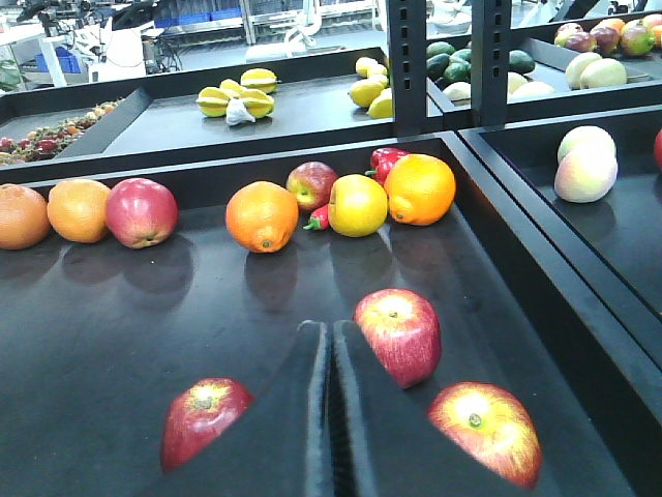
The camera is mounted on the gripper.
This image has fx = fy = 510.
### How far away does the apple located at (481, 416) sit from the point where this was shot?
31.6 cm.

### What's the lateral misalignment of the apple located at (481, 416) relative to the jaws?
9.4 cm to the right.

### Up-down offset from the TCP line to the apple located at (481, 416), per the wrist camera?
15.0 cm down.

